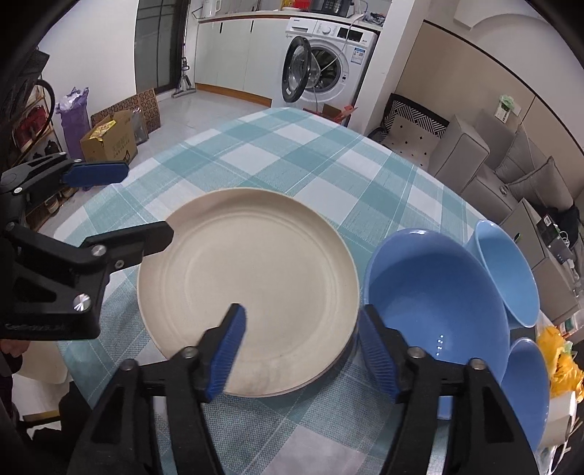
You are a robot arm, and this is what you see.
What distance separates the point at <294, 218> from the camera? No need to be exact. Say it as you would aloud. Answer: Twenty-five centimetres.
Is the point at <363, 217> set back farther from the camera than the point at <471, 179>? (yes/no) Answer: No.
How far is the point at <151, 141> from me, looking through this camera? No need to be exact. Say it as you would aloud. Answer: One hundred seven centimetres.
